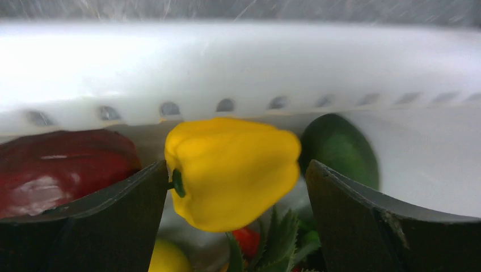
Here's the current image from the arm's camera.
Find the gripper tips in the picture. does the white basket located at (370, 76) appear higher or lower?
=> Higher.
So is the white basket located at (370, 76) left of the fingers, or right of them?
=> Right.
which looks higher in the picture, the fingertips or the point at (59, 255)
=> The fingertips.
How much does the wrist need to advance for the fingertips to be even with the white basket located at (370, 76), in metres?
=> 0.098 m.
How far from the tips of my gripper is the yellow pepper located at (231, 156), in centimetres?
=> 1.2 cm.
